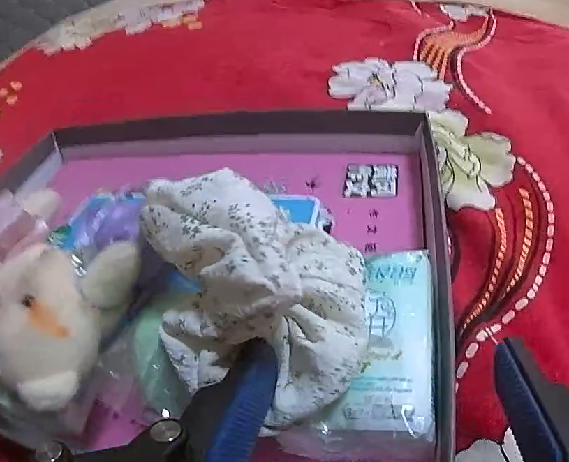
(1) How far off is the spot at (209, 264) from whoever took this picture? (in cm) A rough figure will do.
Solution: 11 cm from the camera.
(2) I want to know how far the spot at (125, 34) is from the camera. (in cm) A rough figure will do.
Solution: Somewhere near 53 cm.
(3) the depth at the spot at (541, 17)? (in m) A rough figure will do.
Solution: 0.51 m or so.
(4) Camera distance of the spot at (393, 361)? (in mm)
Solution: Its depth is about 126 mm.
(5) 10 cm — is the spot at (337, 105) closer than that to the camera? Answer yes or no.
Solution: no
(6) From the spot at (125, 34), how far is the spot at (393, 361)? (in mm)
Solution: My estimate is 571 mm.
